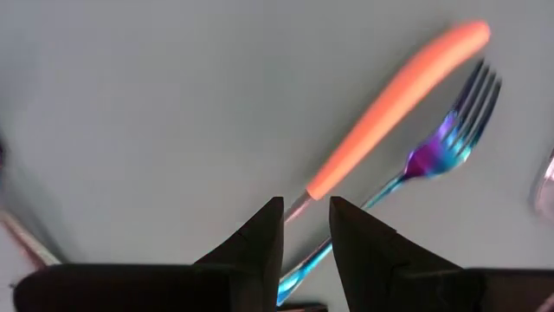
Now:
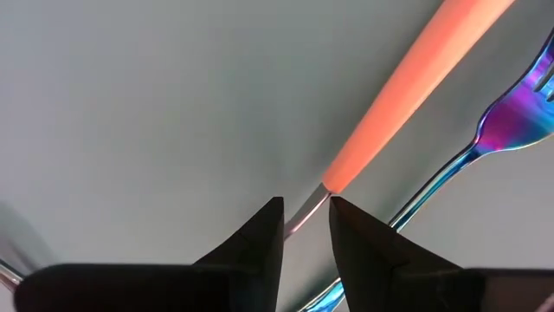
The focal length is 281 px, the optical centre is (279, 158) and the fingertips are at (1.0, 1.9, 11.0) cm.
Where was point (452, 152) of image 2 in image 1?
[386, 179]
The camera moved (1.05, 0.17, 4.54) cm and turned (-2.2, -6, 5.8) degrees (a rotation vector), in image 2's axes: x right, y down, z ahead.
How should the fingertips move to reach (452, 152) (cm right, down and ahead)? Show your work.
Match in image 1: (386, 179)
Lens distortion: small
Without the rotation = (386, 179) rotated by (2.2, 6, -5.8) degrees = (422, 156)
Parallax in x = 422 - 452 = -30 px
Pixels from centre = 422 - 279 = 143 px
Depth = (focal length * move right - pixels from centre * move ahead) / parallax = (281 * 1.05 - 143 * 4.54) / (-30) = (295.05 - 649.22) / (-30) = -354.17 / (-30) = 11.8 cm
Right of the camera = (x - centre x) * depth / focal length = (452 - 279) * 11.8 / 281 = 7.3 cm
Down from the camera = (y - centre y) * depth / focal length = (152 - 158) * 11.8 / 281 = -0.3 cm
From the fingertips = (right, down, depth) - fingertips = (7.3, -0.3, 11.8) - (1.0, 1.9, 11.0) = (6.3, -2.2, 0.8) cm
Between the fingers? no
